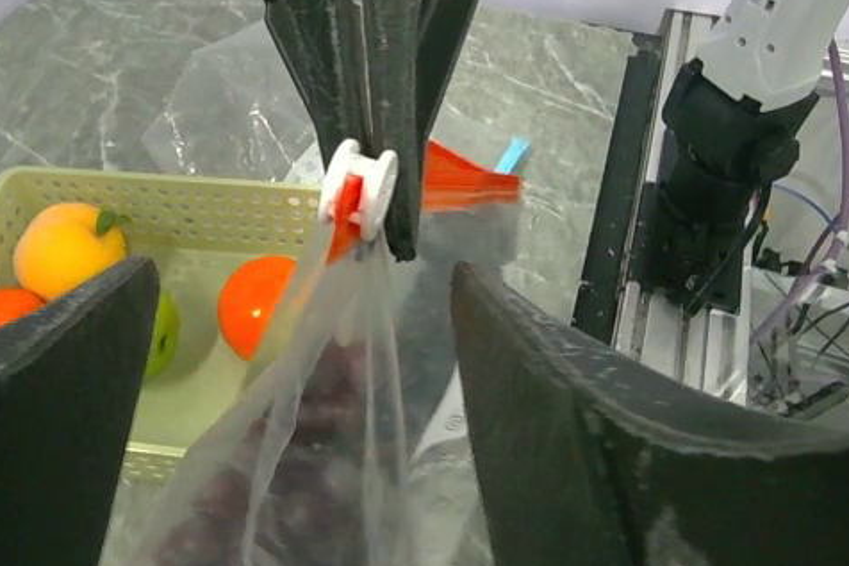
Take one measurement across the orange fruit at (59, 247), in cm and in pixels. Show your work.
True size: about 8.4 cm
Endpoints: (16, 274), (117, 214)
Size in the image = sqrt((117 - 16)^2 + (274 - 214)^2) = 117 px
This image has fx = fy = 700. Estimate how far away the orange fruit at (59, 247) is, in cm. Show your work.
Depth = focal length * true size / size in the image = 700 * 8.4 / 117 = 50.3 cm
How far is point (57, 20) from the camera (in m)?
0.833
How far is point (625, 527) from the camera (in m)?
0.070
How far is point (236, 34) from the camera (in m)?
0.788
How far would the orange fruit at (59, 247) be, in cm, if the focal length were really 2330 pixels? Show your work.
Depth = focal length * true size / size in the image = 2330 * 8.4 / 117 = 167.3 cm
